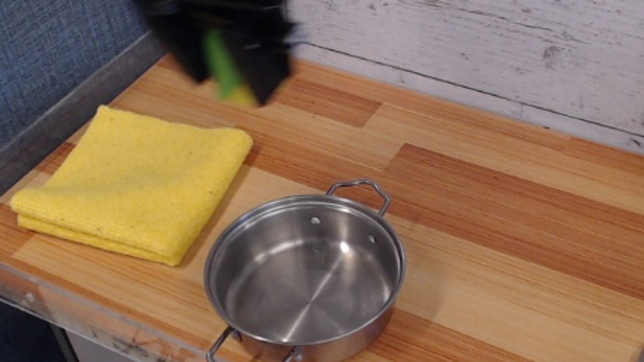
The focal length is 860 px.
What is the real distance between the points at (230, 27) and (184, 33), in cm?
5.1
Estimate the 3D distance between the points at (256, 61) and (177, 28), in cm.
5.4
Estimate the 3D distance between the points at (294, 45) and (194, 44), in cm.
7.4
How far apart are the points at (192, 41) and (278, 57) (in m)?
0.047
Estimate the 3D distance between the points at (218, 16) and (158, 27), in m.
0.036
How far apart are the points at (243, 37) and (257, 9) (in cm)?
1.7
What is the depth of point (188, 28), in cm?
42.3
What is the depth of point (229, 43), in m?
0.384
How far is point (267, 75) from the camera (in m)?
0.413
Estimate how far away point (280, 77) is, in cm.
42.2
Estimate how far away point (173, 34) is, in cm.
41.4
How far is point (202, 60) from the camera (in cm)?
43.8
